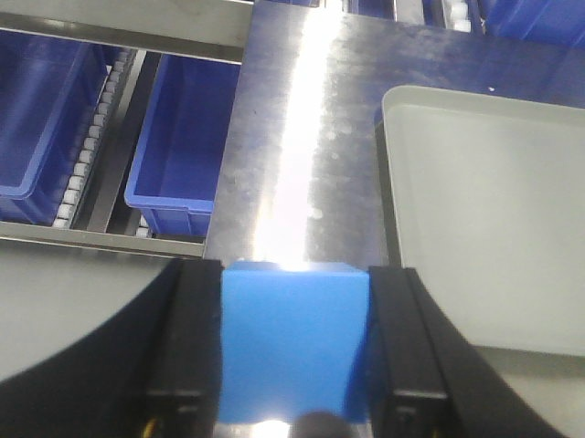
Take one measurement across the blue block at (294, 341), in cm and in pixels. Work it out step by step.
Actual size ≈ 3.5 cm
Opposite edges: (292, 419), (296, 271)
Size in pixels = √((296 − 292)² + (419 − 271)²) = 148 px
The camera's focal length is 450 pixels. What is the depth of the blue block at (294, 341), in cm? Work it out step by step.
Distance = focal length × actual size / size in pixels = 450 × 3.5 / 148 = 10.6 cm
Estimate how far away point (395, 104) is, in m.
0.401
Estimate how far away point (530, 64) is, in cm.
48.1
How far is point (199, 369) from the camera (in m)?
0.079
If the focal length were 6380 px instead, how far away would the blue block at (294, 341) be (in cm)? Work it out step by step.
Distance = focal length × actual size / size in pixels = 6380 × 3.5 / 148 = 150.9 cm
